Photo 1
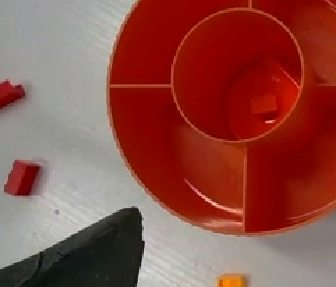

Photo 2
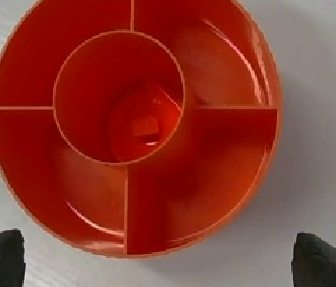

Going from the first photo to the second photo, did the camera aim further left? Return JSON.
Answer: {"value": "no"}
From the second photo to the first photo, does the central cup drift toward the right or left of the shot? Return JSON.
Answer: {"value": "right"}
